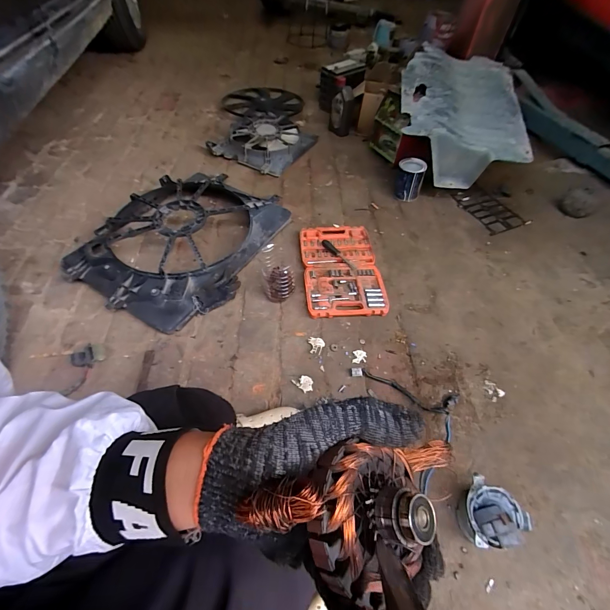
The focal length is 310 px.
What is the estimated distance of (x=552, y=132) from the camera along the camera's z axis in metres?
1.464

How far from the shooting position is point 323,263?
3.422 feet

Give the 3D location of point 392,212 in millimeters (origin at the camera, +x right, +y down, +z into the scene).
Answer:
(345, -366, 1239)

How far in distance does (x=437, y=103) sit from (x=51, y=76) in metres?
1.453

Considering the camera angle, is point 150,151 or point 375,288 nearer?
point 375,288

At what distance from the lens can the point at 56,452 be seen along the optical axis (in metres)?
0.215

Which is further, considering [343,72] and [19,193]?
[343,72]

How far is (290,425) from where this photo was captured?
18.7 cm

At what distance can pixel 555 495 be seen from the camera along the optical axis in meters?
0.680

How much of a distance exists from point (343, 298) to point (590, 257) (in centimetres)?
92.5

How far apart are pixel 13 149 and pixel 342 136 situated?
1.537 meters

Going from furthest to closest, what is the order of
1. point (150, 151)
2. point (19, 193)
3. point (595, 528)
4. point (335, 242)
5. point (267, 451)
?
point (150, 151), point (19, 193), point (335, 242), point (595, 528), point (267, 451)

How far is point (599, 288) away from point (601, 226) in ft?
1.035

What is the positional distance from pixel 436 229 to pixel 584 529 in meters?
0.942

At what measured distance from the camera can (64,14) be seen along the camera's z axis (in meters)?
1.243

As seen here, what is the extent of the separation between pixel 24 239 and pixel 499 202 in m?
1.813

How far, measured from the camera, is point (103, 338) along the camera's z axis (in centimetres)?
89.1

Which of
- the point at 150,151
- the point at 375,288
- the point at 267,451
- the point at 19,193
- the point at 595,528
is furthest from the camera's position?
the point at 150,151

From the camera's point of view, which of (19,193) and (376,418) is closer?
(376,418)

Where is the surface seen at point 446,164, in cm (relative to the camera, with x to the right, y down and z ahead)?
(54.3, -54.2, 120.1)

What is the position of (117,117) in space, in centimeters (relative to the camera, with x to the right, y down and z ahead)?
(-100.5, -100.5, 167.0)

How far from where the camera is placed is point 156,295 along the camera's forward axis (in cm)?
91.0

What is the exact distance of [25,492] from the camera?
0.706 ft
